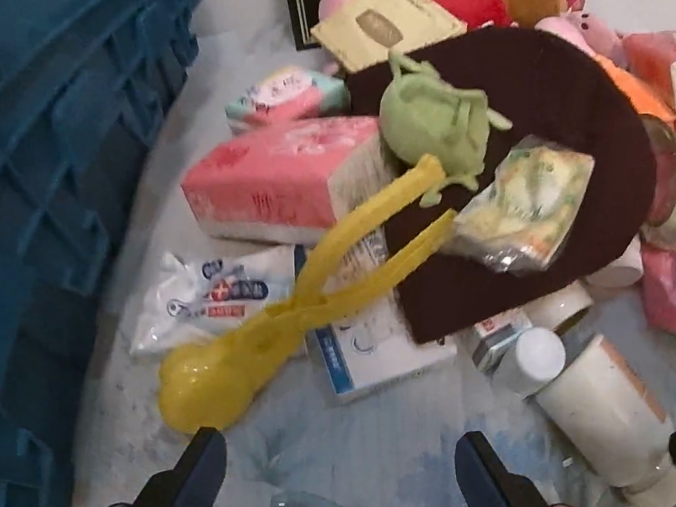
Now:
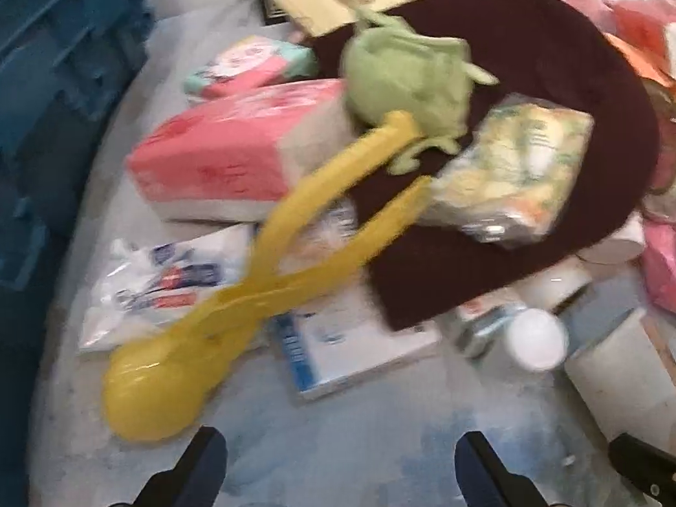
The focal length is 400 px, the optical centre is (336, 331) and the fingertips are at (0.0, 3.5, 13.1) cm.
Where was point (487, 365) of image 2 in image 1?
[498, 376]
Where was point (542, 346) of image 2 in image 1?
[546, 361]
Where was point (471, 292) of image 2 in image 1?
[486, 312]
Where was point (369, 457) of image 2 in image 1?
[394, 453]
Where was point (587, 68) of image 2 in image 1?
[592, 113]
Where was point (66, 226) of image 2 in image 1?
[117, 236]
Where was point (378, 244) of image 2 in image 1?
[407, 270]
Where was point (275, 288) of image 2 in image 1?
[317, 304]
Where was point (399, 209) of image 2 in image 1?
[426, 240]
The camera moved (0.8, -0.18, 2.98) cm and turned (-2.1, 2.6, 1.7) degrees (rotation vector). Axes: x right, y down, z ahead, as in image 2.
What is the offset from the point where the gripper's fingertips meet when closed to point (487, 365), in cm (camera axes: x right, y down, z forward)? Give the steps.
In image 1: (498, 376)
Lens distortion: small
With the camera's turn undone = (498, 376) rotated by (2.1, -2.6, -1.7) degrees = (478, 356)
Parallax in x = 478 - 487 = -9 px, too small to triangulate
Depth by eye ≈ 19.0 cm
Right of the camera ≈ 7.6 cm
Down from the camera ≈ 1.7 cm
From the fingertips = (right, down, depth) - fingertips = (7.6, 1.7, 19.0) - (0.0, 3.5, 13.1) = (7.6, -1.8, 5.9) cm
Between the fingers? no
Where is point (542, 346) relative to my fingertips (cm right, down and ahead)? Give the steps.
In image 1: (546, 361)
Lens distortion: too large to triangulate
Depth by eye ≈ 14.7 cm
Right of the camera ≈ 8.4 cm
Down from the camera ≈ 0.6 cm
From the fingertips = (right, down, depth) - fingertips = (8.4, 0.6, 14.7) - (0.0, 3.5, 13.1) = (8.4, -2.9, 1.6) cm
Between the fingers? no
